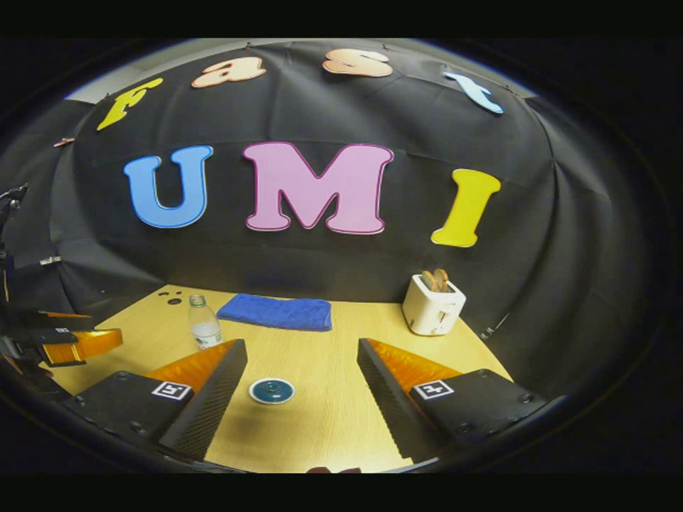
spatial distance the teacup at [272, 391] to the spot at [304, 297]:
39.4 centimetres.
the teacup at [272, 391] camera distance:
32.7 centimetres.
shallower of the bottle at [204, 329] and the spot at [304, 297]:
The bottle at [204, 329].
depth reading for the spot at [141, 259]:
51.9 centimetres.
